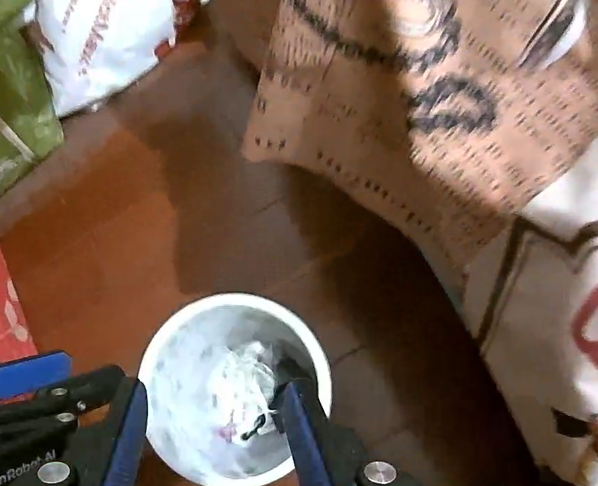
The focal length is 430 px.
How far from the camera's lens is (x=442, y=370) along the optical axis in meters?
0.531

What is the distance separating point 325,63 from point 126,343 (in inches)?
19.98

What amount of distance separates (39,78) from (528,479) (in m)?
1.046

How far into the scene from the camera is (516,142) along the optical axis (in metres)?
0.185

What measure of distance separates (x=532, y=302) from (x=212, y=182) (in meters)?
0.543

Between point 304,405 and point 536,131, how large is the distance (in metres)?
0.168

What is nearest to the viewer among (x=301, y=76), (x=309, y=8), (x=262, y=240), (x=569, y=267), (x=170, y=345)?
(x=569, y=267)

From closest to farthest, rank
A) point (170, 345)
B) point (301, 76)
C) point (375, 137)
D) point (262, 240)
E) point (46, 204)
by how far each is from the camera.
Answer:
point (301, 76)
point (375, 137)
point (170, 345)
point (262, 240)
point (46, 204)

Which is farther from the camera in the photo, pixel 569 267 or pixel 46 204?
pixel 46 204

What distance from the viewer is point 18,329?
560mm

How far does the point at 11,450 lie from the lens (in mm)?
93

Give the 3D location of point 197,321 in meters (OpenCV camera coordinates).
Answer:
(-0.103, 0.080, 0.420)

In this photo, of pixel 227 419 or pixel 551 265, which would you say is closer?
pixel 551 265

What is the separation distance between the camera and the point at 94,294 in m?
0.613

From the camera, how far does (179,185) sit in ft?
2.177

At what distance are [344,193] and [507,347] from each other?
42.6 centimetres

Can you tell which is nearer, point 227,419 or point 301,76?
point 301,76

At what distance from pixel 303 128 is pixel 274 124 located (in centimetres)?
1.9

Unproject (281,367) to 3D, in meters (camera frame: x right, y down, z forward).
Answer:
(-0.020, 0.161, 0.541)

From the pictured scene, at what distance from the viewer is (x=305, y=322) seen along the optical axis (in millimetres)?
572

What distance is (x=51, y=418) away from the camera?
125mm

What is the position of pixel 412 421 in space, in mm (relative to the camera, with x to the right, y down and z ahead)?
(158, 226, 513)

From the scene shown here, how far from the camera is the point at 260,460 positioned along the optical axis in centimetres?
45.1
